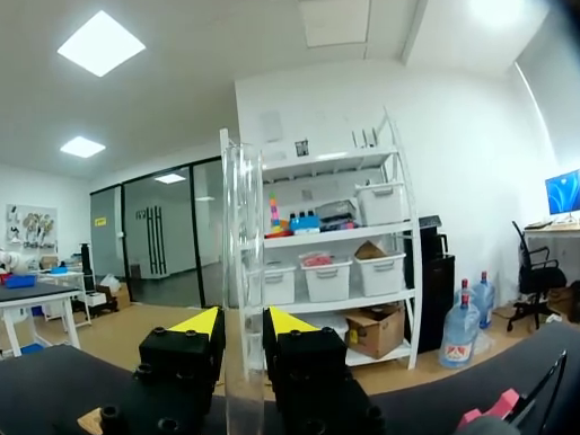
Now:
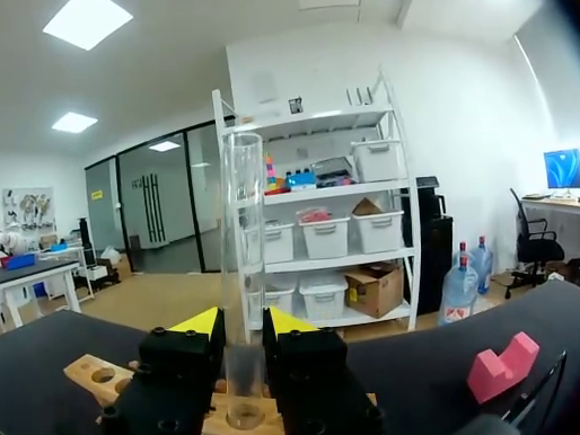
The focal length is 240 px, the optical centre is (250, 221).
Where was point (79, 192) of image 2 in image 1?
[83, 216]
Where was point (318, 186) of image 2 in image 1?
[322, 230]
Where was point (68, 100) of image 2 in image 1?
[77, 124]
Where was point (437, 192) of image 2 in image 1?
[439, 231]
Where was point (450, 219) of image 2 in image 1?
[452, 257]
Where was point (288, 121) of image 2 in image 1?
[294, 163]
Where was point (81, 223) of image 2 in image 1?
[83, 248]
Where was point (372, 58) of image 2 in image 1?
[378, 97]
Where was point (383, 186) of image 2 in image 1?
[386, 229]
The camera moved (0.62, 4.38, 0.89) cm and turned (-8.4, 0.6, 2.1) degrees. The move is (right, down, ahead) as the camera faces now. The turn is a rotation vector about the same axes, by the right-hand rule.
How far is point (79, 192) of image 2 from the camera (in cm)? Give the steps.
Same point in image 1: (83, 216)
Lens distortion: too large to triangulate
Depth ≈ 415.2 cm
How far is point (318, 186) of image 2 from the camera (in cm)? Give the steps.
Same point in image 1: (322, 230)
Lens distortion: small
With the camera's turn undone = (322, 230) rotated by (8.4, -0.6, -2.1) degrees = (319, 192)
Disparity in y = 192 - 186 = 6 px, too small to triangulate
Depth ≈ 140.5 cm
